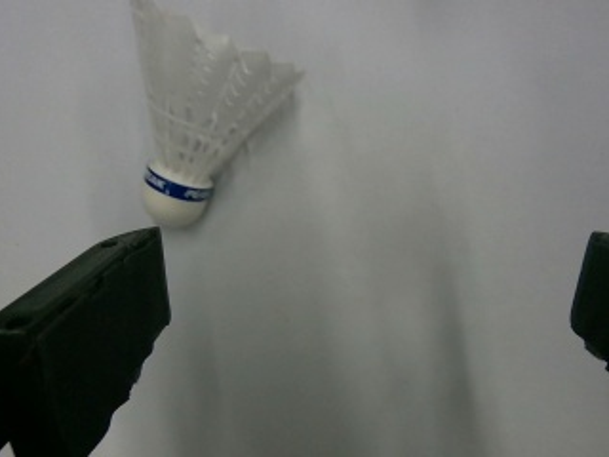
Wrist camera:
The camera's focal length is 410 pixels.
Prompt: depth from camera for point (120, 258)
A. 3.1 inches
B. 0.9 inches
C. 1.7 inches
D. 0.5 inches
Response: A

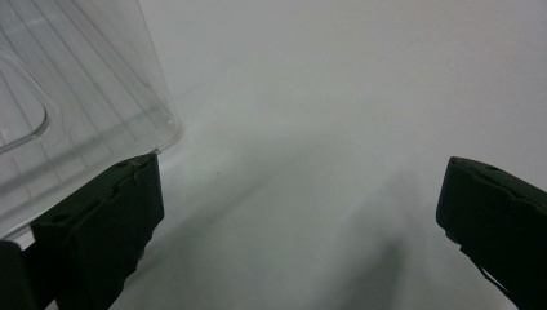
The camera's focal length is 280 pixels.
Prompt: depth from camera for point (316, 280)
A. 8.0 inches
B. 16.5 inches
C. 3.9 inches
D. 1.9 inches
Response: C

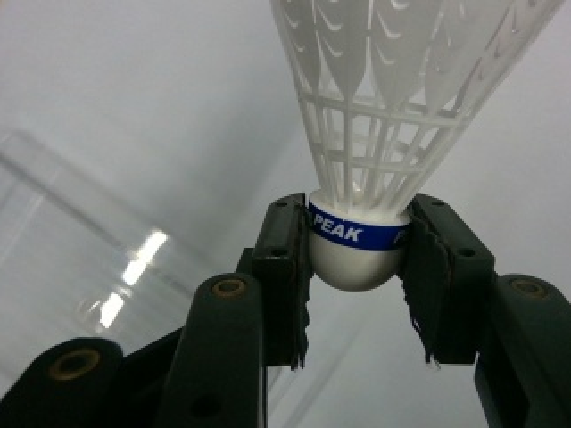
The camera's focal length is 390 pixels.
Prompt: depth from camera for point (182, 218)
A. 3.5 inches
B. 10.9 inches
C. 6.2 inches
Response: B

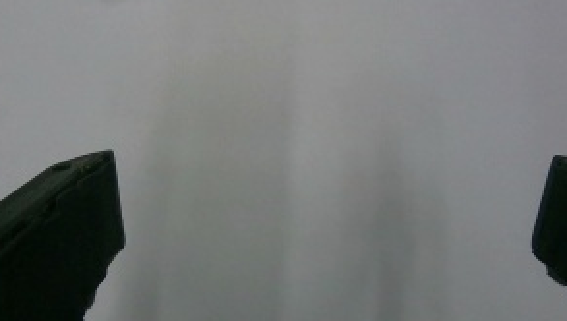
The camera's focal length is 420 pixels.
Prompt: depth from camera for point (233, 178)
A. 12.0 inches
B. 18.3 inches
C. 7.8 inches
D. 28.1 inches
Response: C

